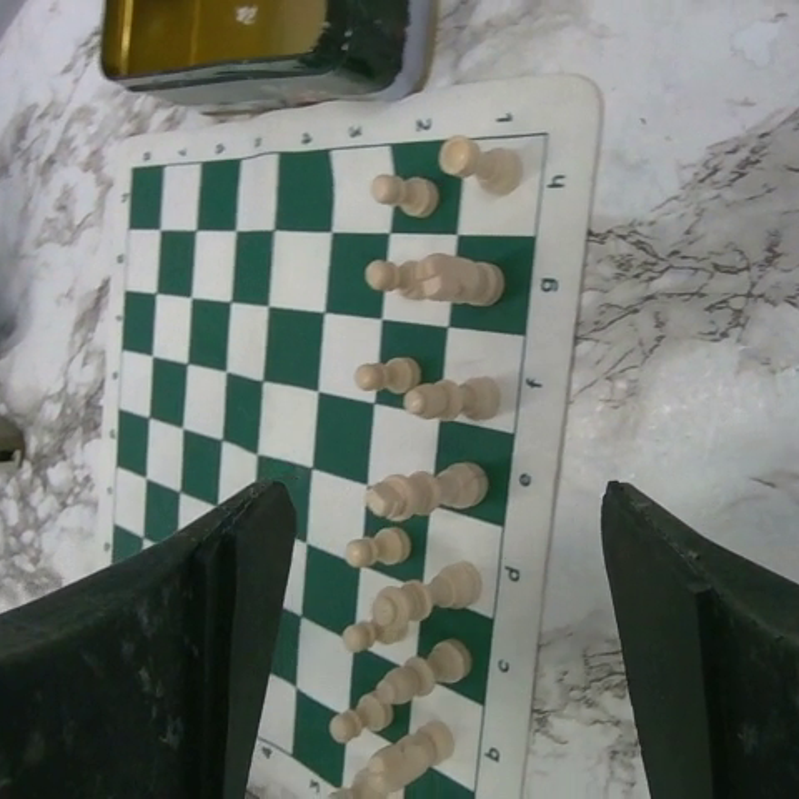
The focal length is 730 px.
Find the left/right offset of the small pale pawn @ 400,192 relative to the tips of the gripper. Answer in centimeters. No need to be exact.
2 left
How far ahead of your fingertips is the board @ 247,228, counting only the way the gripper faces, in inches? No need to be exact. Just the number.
9
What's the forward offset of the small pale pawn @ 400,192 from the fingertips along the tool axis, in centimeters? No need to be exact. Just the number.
16
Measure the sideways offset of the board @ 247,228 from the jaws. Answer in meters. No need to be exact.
0.11 left
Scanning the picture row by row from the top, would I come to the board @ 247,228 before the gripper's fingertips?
yes
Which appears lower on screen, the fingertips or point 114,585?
point 114,585
